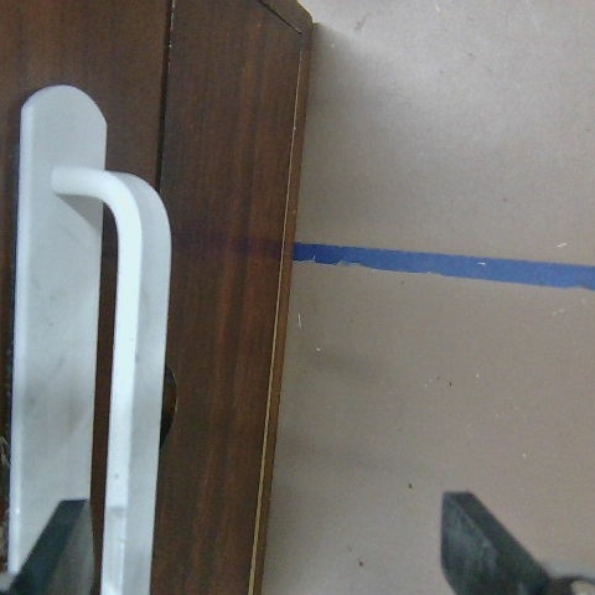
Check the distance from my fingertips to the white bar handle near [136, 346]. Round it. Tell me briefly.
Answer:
The distance from the fingertips to the white bar handle near [136, 346] is 0.06 meters.
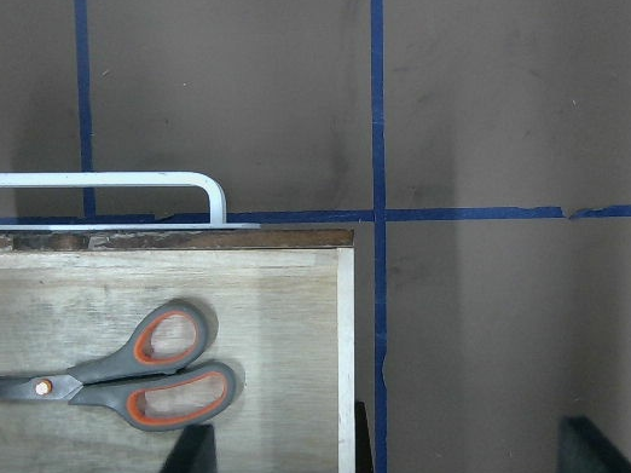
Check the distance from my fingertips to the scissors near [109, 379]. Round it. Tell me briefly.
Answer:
The distance from the fingertips to the scissors near [109, 379] is 0.26 meters.
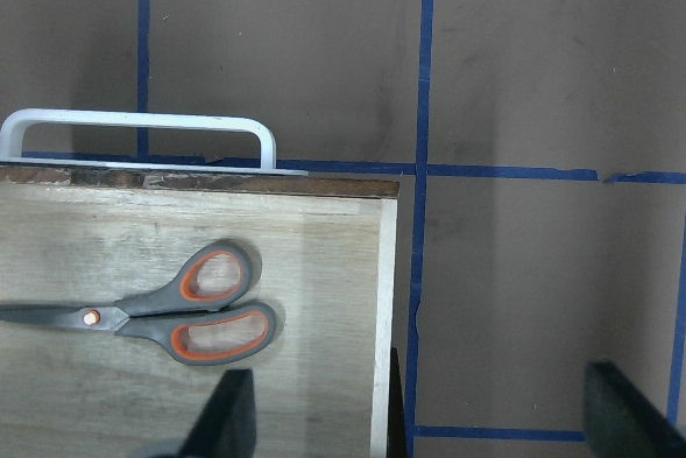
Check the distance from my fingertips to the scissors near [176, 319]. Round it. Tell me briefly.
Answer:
The distance from the fingertips to the scissors near [176, 319] is 0.25 meters.
